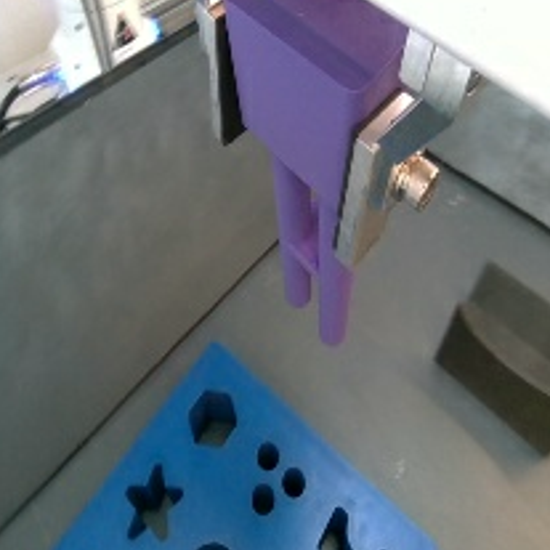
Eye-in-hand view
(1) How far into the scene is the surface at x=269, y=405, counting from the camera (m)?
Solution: 0.372m.
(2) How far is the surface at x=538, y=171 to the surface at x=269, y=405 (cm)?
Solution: 42.9cm.
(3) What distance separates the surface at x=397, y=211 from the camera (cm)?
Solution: 56.1cm.
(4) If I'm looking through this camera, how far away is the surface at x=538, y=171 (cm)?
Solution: 54.1cm.
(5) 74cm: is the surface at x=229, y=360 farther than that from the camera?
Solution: Nope.
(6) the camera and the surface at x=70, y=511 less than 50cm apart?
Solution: Yep.
